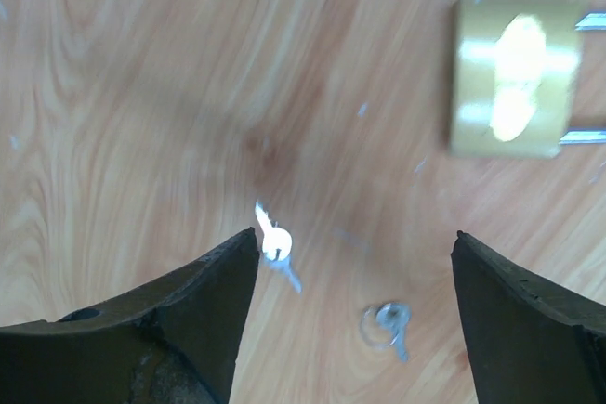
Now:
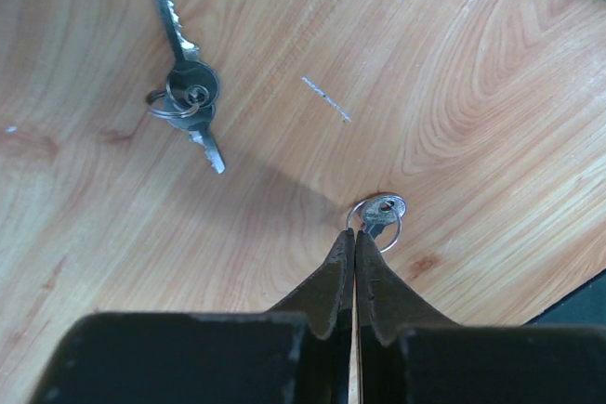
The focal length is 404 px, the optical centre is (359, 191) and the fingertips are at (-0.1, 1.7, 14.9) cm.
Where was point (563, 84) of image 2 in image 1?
[517, 205]
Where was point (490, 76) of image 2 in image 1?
[456, 209]
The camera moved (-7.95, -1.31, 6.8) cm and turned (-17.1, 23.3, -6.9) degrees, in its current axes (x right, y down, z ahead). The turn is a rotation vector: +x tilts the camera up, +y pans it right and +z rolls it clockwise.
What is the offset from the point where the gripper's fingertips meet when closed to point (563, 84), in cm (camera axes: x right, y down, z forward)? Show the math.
Match in image 1: (517, 205)
Lens distortion: small
Corrected for the turn = (517, 205) rotated by (17.1, -23.3, 6.9) degrees = (351, 92)
Shift in x = 351 − 563 = -212 px
Pixels from centre = 351 − 359 = -8 px
Depth = (focal length × move right − pixels from centre × move ahead) / shift = (404 × (-7.95) − (-8) × 6.8) / (-212) = (-3211.8 − (-54.4)) / (-212) = -3157.4 / (-212) = 14.9 cm
Right of the camera = (x − centre x) × depth / focal length = (563 − 359) × 14.9 / 404 = 7.5 cm
Down from the camera = (y − centre y) × depth / focal length = (84 − 191) × 14.9 / 404 = -3.9 cm
From the fingertips = (right, down, depth) − fingertips = (7.5, -3.9, 14.9) − (-0.1, 1.7, 14.9) = (7.6, -5.6, 0.0) cm
If I closed now, would that point be between the fingertips? no
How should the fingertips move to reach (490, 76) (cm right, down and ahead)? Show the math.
Match in image 1: (456, 209)
Lens distortion: small
Corrected for the turn = (456, 209) rotated by (17.1, -23.3, 6.9) degrees = (293, 87)
Shift in x = 293 − 490 = -197 px
Pixels from centre = 293 − 359 = -66 px
Depth = (focal length × move right − pixels from centre × move ahead) / shift = (404 × (-7.95) − (-66) × 6.8) / (-197) = (-3211.8 − (-448.8)) / (-197) = -2763 / (-197) = 14.0 cm
Right of the camera = (x − centre x) × depth / focal length = (490 − 359) × 14.0 / 404 = 4.5 cm
Down from the camera = (y − centre y) × depth / focal length = (76 − 191) × 14.0 / 404 = -4.0 cm
From the fingertips = (right, down, depth) − fingertips = (4.5, -4.0, 14.0) − (-0.1, 1.7, 14.9) = (4.6, -5.7, -0.9) cm
If I closed now, would that point be between the fingertips? no
